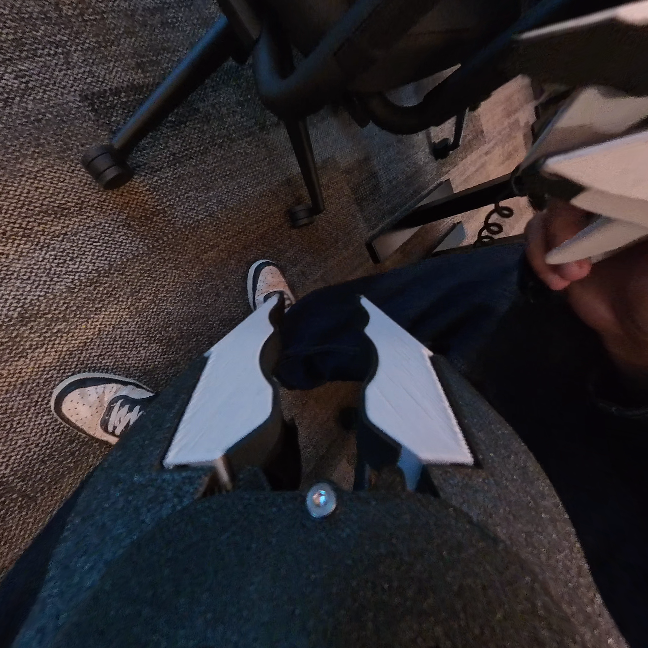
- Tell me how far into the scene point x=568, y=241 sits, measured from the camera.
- 10.7 centimetres
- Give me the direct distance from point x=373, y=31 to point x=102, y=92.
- 54.5 centimetres
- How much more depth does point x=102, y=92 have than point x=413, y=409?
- 40.4 centimetres
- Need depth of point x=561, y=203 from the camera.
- 14.1 centimetres
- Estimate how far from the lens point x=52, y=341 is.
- 44.6 centimetres
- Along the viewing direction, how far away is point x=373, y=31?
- 19.8 centimetres
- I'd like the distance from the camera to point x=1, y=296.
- 41.2 centimetres
